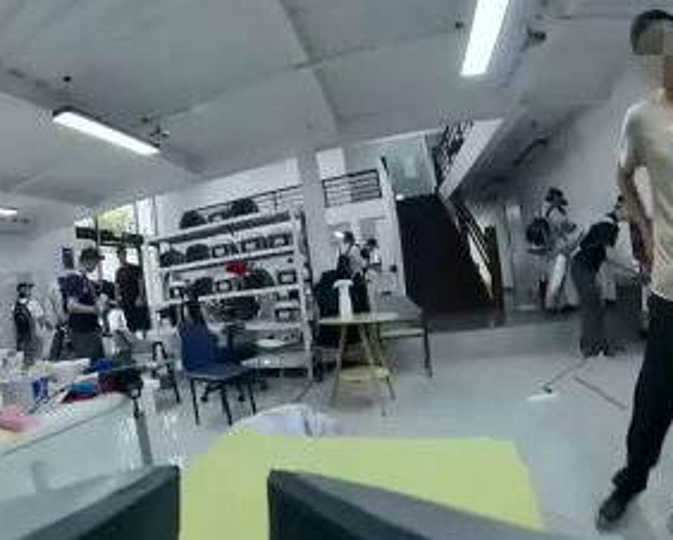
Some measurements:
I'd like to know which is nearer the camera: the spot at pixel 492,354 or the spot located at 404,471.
the spot located at 404,471
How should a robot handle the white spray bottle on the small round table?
Grip it gently around the body and keep it upright, without squeezing the trigger.
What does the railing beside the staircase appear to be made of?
Dark painted metal
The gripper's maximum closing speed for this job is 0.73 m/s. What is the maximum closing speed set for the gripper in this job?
The maximum closing speed is 0.73 m/s.
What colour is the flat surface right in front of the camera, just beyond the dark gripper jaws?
It is yellow-green.
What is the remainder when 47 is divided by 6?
The remainder is 5.
